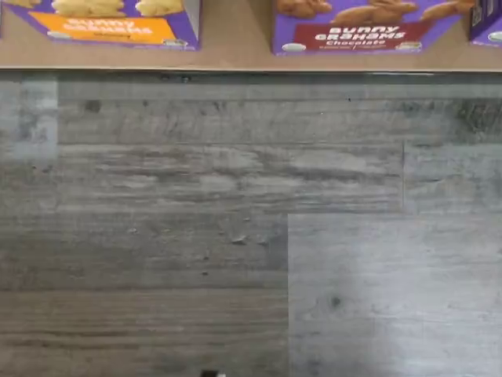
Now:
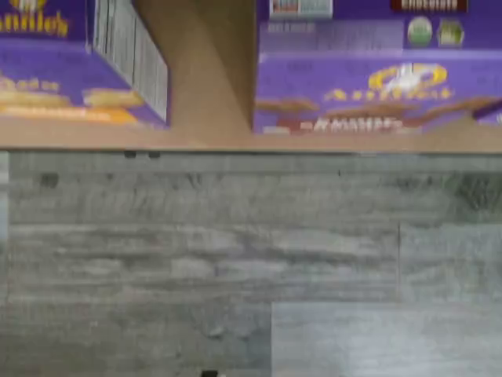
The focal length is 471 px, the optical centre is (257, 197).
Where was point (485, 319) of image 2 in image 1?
[480, 229]
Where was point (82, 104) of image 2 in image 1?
[132, 13]
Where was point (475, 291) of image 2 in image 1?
[471, 204]
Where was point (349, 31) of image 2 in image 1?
out of view
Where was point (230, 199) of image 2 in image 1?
[252, 123]
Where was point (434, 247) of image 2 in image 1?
[435, 164]
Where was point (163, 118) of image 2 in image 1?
[196, 37]
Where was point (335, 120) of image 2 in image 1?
[345, 29]
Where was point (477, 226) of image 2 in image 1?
[474, 146]
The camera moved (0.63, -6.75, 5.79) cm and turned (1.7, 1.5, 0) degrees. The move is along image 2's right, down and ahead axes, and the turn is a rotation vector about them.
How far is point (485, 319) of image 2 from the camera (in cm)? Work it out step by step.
In image 1: (480, 229)
Lens distortion: small
Without the rotation = (480, 229) rotated by (-1.7, -1.5, 0) degrees = (466, 243)
Parallax in y = 243 − 319 = -76 px
Pixels from centre = 243 − 197 = 46 px
Depth = (focal length × move down − pixels from centre × move ahead) ÷ parallax = (471 × (-6.75) − 46 × 5.79) ÷ (-76) = (-3179.25 − 266.34) ÷ (-76) = -3445.59 ÷ (-76) = 45.3 cm
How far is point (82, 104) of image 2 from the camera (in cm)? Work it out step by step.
In image 1: (132, 13)
Lens distortion: small
Without the rotation = (132, 13) rotated by (-1.7, -1.5, 0) degrees = (120, 28)
Parallax in y = 28 − 104 = -76 px
Pixels from centre = 28 − 197 = -169 px
Depth = (focal length × move down − pixels from centre × move ahead) ÷ parallax = (471 × (-6.75) − (-169) × 5.79) ÷ (-76) = (-3179.25 − (-978.51)) ÷ (-76) = -2200.74 ÷ (-76) = 29.0 cm
